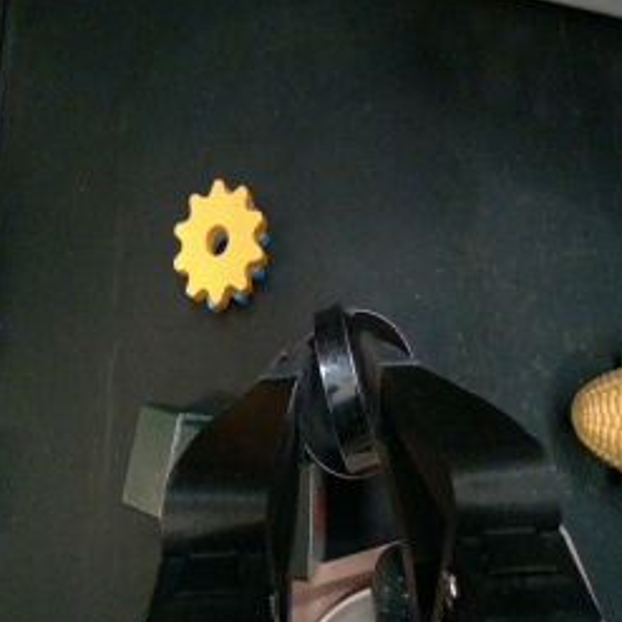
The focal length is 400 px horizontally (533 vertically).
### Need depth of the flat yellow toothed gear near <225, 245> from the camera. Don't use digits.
twenty-three centimetres

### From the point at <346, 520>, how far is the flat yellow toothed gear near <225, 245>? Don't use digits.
thirteen centimetres

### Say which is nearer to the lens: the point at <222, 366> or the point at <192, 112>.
the point at <222, 366>

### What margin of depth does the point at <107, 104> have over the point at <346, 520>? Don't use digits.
eight centimetres

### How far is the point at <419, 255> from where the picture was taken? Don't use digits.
twenty centimetres

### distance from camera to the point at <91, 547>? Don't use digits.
twenty-one centimetres

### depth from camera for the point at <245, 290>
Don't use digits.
twenty-one centimetres

